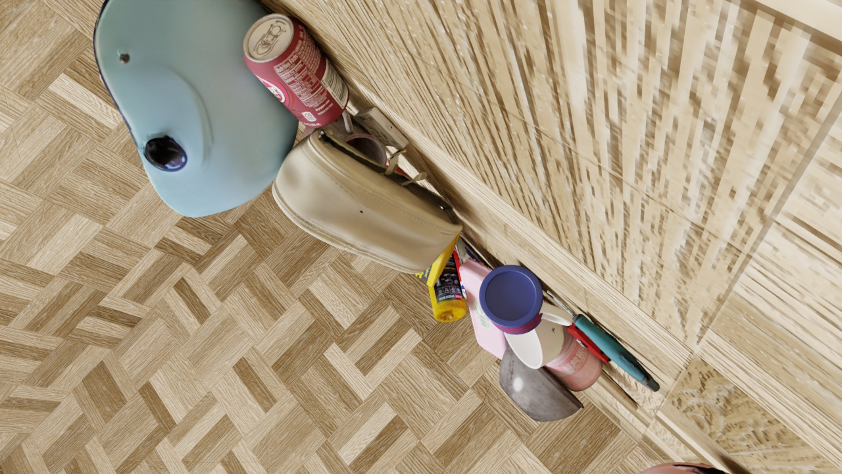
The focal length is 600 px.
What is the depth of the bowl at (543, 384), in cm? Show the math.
Edges: (506, 348), (572, 415)
True size: about 14.3 cm
Size in pixels = sqrt((572 - 506)^2 + (415 - 348)^2) = 94 px
Depth = focal length * true size / size in pixels = 600 * 14.3 / 94 = 91.3 cm
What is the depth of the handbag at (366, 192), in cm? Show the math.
Edges: (282, 162), (445, 249)
True size: about 21.6 cm
Size in pixels = sqrt((445 - 282)^2 + (249 - 162)^2) = 185 px
Depth = focal length * true size / size in pixels = 600 * 21.6 / 185 = 70.1 cm
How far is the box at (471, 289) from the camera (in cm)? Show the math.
Edges: (468, 246), (493, 355)
True size: about 18.0 cm
Size in pixels = sqrt((493 - 468)^2 + (355 - 246)^2) = 112 px
Depth = focal length * true size / size in pixels = 600 * 18.0 / 112 = 96.4 cm
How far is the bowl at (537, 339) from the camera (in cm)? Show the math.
Edges: (518, 357), (570, 315)
True size: about 9.3 cm
Size in pixels = sqrt((570 - 518)^2 + (357 - 315)^2) = 67 px
Depth = focal length * true size / size in pixels = 600 * 9.3 / 67 = 83.3 cm
